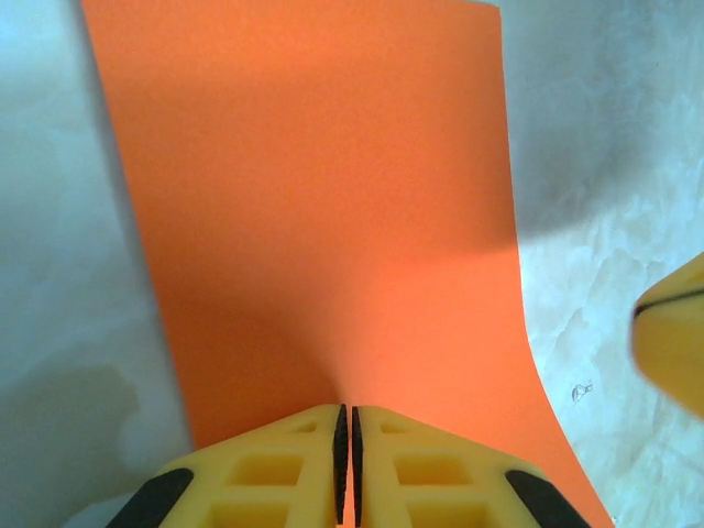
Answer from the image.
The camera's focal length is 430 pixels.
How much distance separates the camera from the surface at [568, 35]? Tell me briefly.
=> Looks like 13.3 centimetres.
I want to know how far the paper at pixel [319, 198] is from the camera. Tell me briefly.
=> Roughly 8.9 centimetres from the viewpoint.
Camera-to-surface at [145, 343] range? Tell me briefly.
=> Approximately 7.2 centimetres.
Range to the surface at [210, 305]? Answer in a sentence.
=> I'd say 7.8 centimetres.
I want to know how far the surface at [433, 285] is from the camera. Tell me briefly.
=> Estimated at 10.9 centimetres.
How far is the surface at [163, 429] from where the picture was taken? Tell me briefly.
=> About 7.5 centimetres from the camera.
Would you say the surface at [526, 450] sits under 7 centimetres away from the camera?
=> nope
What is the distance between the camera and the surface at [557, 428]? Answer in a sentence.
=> Its depth is about 14.8 centimetres.
